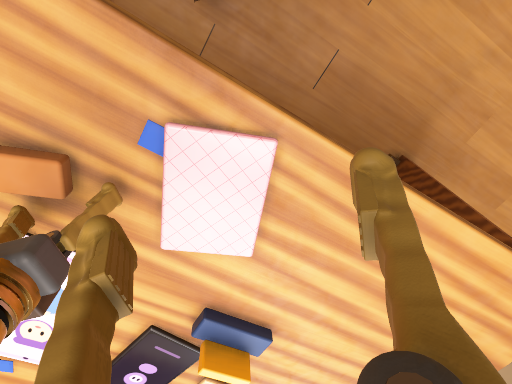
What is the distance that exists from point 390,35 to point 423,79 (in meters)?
0.197

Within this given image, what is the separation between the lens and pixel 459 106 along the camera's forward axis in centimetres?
107.7

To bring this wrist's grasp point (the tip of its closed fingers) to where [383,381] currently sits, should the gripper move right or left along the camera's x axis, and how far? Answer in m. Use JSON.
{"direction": "right", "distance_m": 0.030}

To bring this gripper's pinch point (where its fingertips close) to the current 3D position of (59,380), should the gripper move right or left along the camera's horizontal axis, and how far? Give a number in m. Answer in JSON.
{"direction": "left", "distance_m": 0.037}

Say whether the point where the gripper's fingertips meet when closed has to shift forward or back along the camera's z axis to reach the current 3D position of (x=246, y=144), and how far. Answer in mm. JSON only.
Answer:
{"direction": "forward", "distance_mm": 211}

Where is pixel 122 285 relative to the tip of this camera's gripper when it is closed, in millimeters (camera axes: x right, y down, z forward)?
(-40, 27, -25)

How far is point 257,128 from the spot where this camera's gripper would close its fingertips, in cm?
23.0

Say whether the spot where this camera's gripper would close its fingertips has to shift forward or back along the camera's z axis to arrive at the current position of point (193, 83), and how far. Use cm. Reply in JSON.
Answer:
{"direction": "forward", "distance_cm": 18.6}

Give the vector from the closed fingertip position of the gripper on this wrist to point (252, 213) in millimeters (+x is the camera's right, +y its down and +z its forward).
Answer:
(4, 21, 258)

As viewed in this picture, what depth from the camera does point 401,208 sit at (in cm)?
9.4

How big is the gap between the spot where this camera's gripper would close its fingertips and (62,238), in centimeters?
22.4

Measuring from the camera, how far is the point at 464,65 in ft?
3.310

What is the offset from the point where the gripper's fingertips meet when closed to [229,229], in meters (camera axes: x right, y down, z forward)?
(-0.027, 0.043, 0.268)

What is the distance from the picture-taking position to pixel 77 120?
33.3cm

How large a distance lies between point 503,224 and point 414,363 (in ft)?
5.586

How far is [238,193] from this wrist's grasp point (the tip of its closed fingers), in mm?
242

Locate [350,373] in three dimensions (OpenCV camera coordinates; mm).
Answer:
(191, 368, 609)

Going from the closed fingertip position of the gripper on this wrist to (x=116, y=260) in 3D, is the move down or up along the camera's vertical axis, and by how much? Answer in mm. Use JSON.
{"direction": "down", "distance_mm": 19}

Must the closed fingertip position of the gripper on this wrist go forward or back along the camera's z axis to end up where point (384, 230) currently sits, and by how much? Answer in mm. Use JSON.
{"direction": "back", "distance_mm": 48}

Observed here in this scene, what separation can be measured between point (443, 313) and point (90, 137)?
37.2 centimetres
